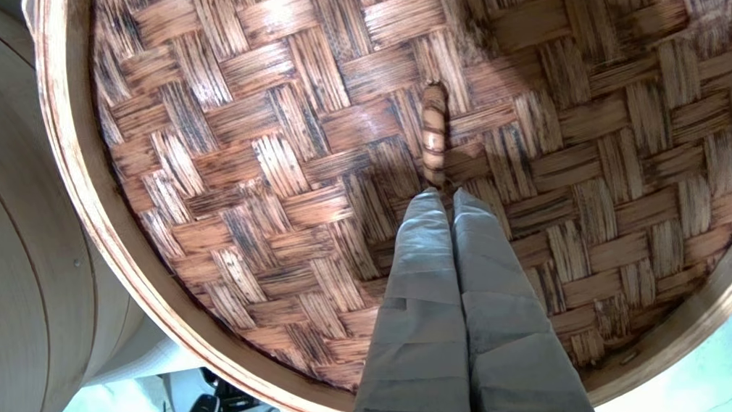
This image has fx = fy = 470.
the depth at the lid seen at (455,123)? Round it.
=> 0.16 m
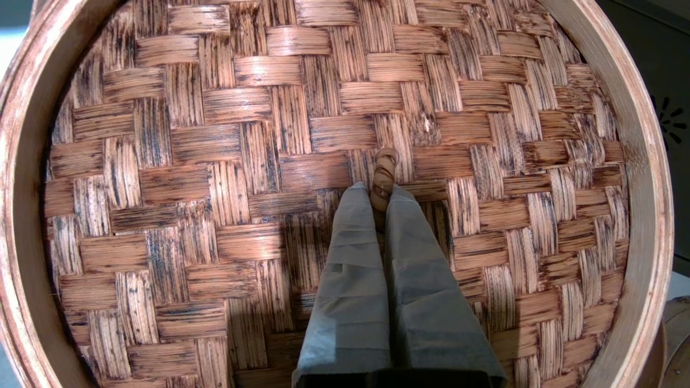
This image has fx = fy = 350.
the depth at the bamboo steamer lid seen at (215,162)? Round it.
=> 0.16 m
